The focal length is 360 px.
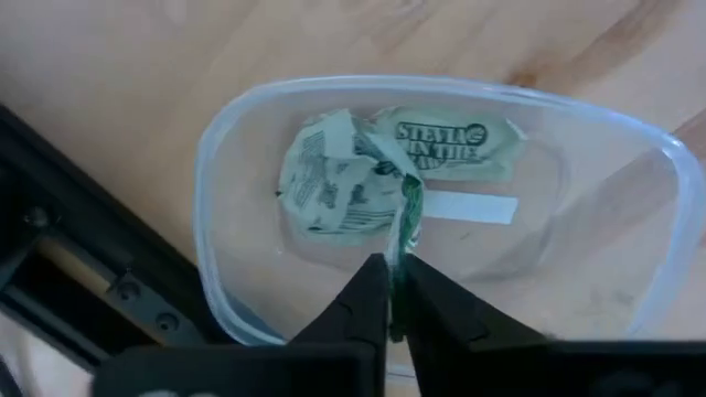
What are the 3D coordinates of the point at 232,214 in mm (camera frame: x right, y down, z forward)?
(-55, 5, 160)

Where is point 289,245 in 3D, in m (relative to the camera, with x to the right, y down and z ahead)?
(-0.030, 0.020, 0.164)

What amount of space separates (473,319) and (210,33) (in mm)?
133

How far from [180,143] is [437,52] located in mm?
110

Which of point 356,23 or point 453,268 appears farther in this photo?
point 453,268

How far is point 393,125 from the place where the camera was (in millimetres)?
130

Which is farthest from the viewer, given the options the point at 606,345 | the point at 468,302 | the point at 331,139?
the point at 331,139

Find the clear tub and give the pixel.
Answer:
(238, 288)

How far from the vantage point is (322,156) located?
131 mm

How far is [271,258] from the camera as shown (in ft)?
0.548

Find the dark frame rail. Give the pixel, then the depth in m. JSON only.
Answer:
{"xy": [76, 275], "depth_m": 0.175}

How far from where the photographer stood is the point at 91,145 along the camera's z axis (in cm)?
15.2

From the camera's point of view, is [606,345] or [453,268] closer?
[606,345]

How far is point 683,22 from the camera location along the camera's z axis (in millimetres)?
124

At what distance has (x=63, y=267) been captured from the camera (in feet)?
0.570

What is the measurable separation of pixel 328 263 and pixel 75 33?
136 mm

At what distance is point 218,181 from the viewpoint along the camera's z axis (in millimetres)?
154

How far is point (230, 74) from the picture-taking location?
138 mm

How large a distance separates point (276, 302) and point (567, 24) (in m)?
0.168

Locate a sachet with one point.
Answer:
[408, 215]
